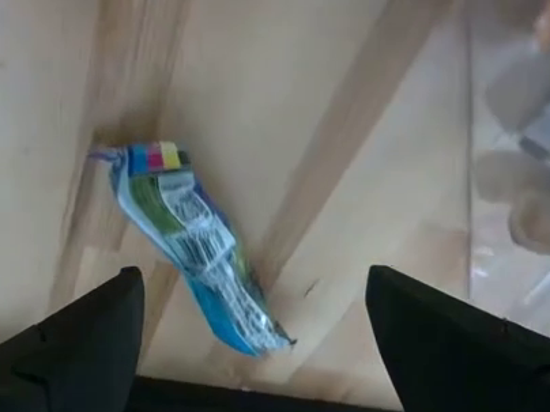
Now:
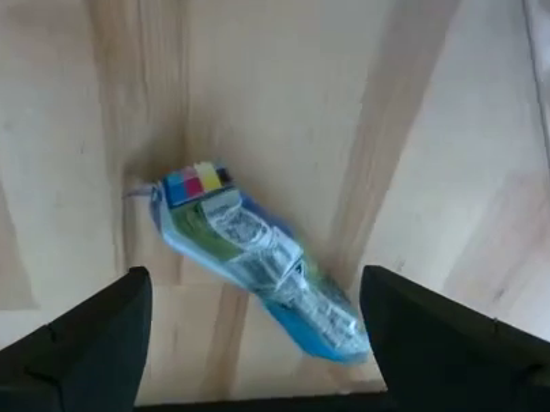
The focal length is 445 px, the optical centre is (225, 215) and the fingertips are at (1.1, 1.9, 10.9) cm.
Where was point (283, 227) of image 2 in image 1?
[223, 217]
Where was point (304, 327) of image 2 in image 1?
[221, 312]
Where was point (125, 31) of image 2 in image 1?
[129, 14]
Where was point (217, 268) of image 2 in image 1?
[157, 240]
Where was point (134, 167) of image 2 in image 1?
[103, 133]
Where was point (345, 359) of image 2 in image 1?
[250, 352]
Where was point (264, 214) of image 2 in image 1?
[209, 201]
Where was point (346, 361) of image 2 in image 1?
[251, 353]
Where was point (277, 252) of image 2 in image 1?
[213, 237]
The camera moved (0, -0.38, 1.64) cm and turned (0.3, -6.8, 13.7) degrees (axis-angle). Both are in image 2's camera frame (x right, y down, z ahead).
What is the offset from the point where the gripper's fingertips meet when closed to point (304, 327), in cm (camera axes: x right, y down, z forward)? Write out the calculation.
Same point in image 1: (221, 312)
Lens distortion: small
Corrected for the turn = (221, 312) rotated by (-0.3, 6.8, -13.7) degrees = (297, 307)
Shift in y = 307 - 327 = -20 px
Pixels from centre = 307 - 215 = 92 px
Depth = (focal length * move down - pixels from centre * move ahead) / shift = (445 * (-0.38) - 92 * 1.64) / (-20) = (-169.1 - 150.88) / (-20) = -319.98 / (-20) = 16.0 cm
Right of the camera = (x - centre x) * depth / focal length = (304 - 225) * 16.0 / 445 = 2.8 cm
Down from the camera = (y - centre y) * depth / focal length = (327 - 215) * 16.0 / 445 = 4.0 cm
From the fingertips = (right, down, depth) - fingertips = (2.8, 4.0, 16.0) - (1.1, 1.9, 10.9) = (1.7, 2.1, 5.1) cm
Between the fingers? no
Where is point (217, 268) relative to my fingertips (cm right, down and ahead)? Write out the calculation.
Same point in image 1: (157, 240)
Lens distortion: small
Corrected for the turn = (157, 240) rotated by (-0.3, 6.8, -13.7) degrees = (218, 251)
Shift in y = 251 - 268 = -17 px
Pixels from centre = 251 - 215 = 36 px
Depth = (focal length * move down - pixels from centre * move ahead) / shift = (445 * (-0.38) - 36 * 1.64) / (-17) = (-169.1 - 59.04) / (-17) = -228.14 / (-17) = 13.4 cm
Right of the camera = (x - centre x) * depth / focal length = (217 - 225) * 13.4 / 445 = -0.2 cm
Down from the camera = (y - centre y) * depth / focal length = (268 - 215) * 13.4 / 445 = 1.6 cm
From the fingertips = (right, down, depth) - fingertips = (-0.2, 1.6, 13.4) - (1.1, 1.9, 10.9) = (-1.3, -0.3, 2.5) cm
Between the fingers? no
